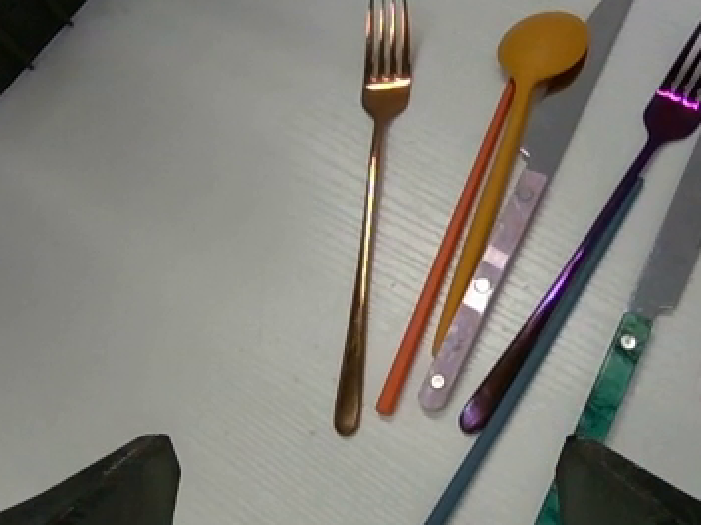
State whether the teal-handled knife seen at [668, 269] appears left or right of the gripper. Right.
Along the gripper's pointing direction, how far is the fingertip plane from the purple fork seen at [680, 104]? 22.3 centimeters.
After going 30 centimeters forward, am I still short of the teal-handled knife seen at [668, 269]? Nope.
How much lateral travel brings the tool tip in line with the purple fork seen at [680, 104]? 13.8 centimeters to the right.
